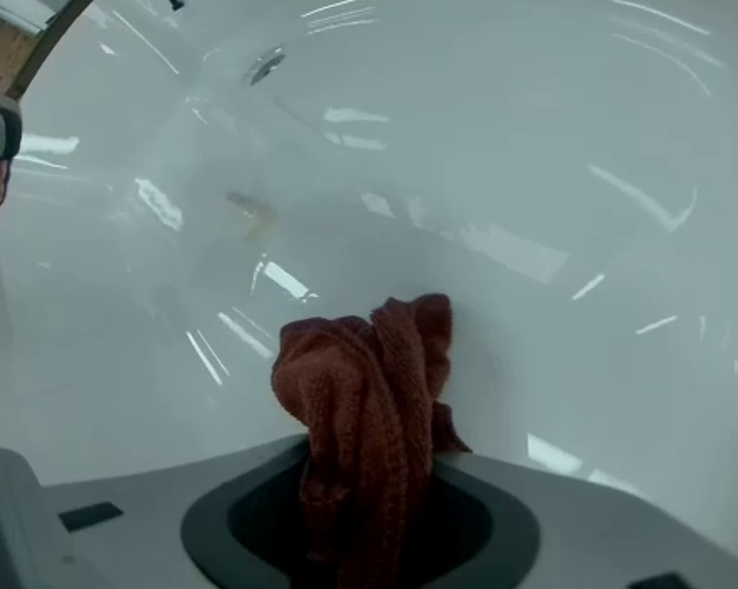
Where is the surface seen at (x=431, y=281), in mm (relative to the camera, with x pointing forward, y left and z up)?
(135, -34, 7)

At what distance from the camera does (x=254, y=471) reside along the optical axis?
65 mm

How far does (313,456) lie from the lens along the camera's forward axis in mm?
83

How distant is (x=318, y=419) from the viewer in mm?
86

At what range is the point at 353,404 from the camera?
8.9 cm

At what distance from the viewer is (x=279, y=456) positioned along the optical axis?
0.255 ft

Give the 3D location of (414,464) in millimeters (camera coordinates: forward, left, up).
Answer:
(75, -16, -59)

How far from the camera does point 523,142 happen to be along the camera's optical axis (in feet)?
0.407

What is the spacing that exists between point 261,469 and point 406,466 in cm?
4.9

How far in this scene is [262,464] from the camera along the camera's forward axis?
70 millimetres

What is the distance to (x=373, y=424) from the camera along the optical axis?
0.085m
